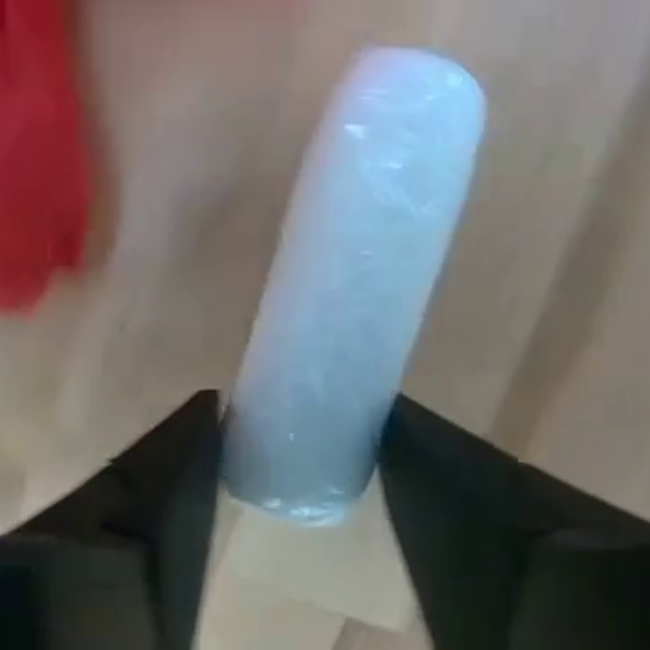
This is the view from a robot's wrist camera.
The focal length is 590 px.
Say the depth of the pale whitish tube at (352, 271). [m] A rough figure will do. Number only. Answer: 0.09
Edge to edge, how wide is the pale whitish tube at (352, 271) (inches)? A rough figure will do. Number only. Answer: 1
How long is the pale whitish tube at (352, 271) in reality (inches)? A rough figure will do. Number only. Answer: 3
